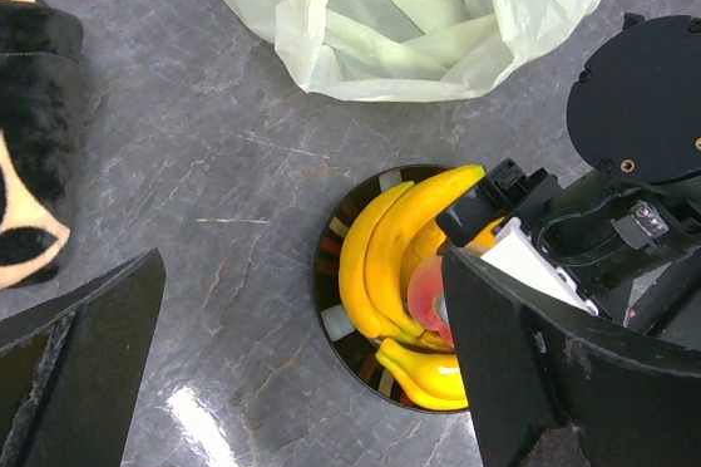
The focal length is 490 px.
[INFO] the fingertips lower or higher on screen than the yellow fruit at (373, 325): higher
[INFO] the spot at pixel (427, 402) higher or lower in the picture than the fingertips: lower
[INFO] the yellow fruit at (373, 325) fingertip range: 263 mm
